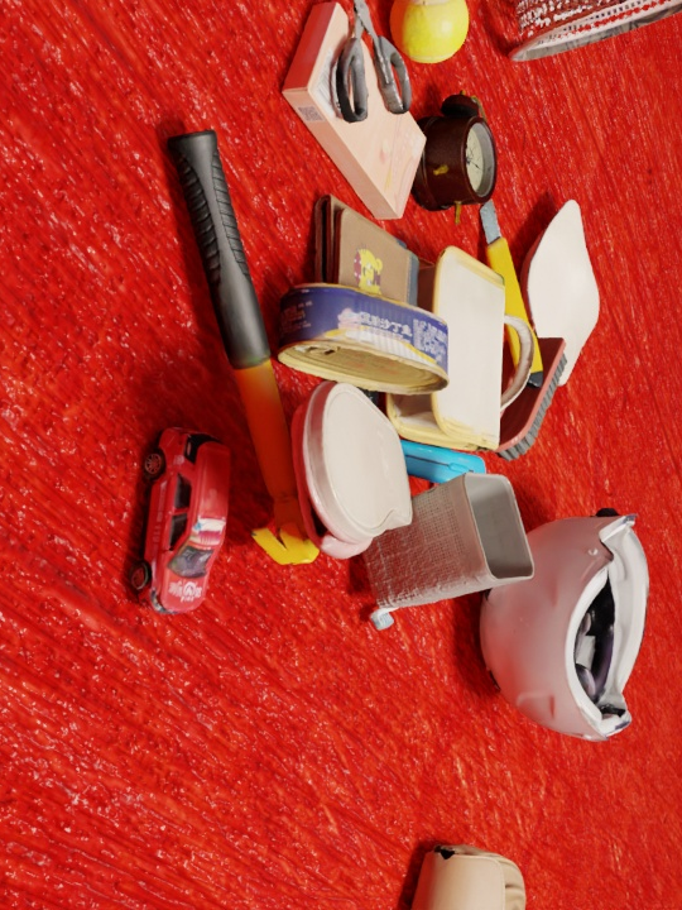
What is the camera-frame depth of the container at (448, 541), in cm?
96.0
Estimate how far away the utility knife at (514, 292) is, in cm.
112.7
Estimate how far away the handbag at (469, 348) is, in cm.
102.9
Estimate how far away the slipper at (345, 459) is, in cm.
80.4
